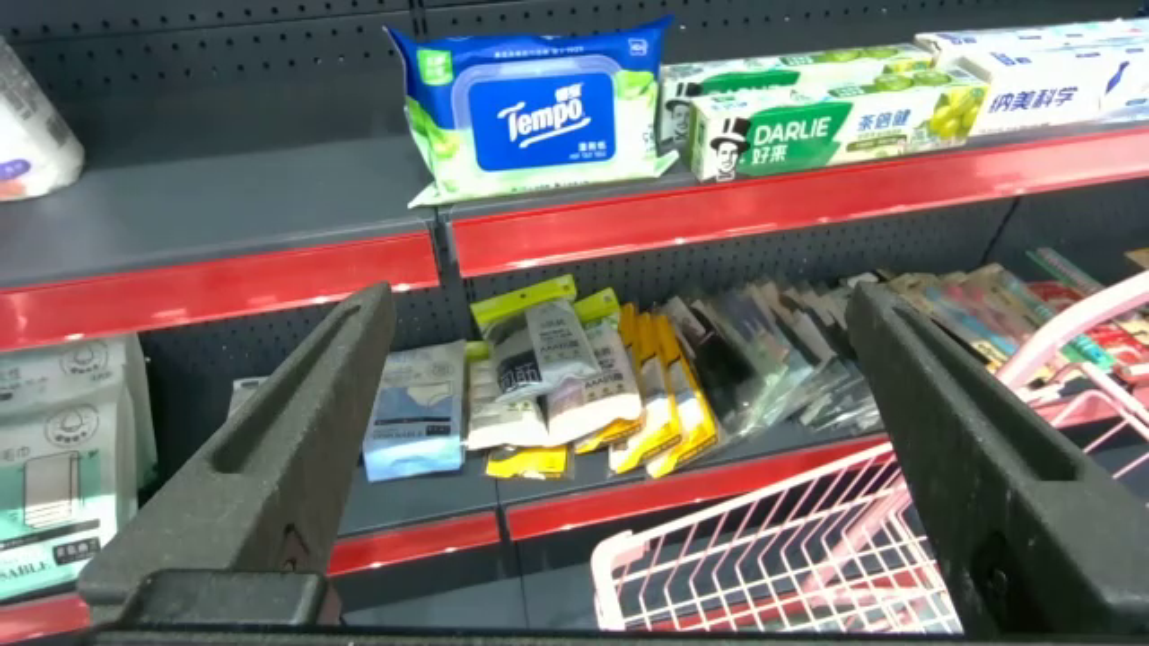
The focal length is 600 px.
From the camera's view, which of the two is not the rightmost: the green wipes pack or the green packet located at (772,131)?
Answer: the green wipes pack
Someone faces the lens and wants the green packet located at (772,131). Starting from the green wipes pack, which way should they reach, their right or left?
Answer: left
